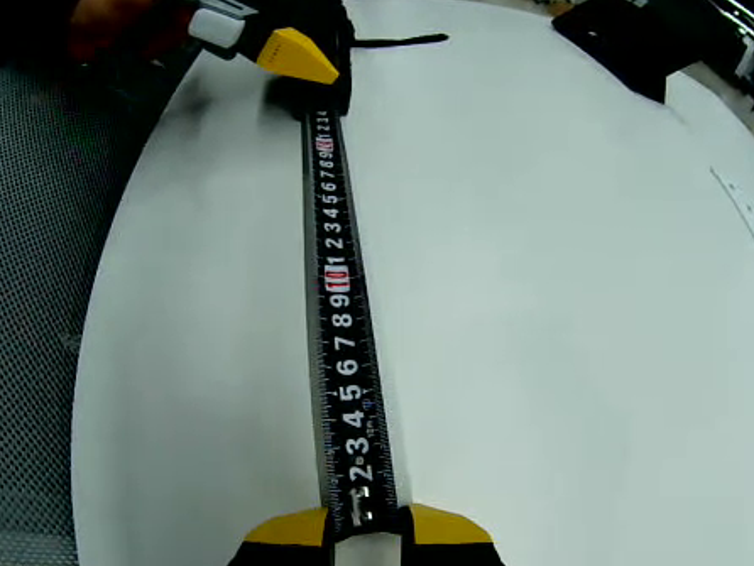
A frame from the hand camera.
In reality, the tape measure at [349, 399] is 2 centimeters wide.
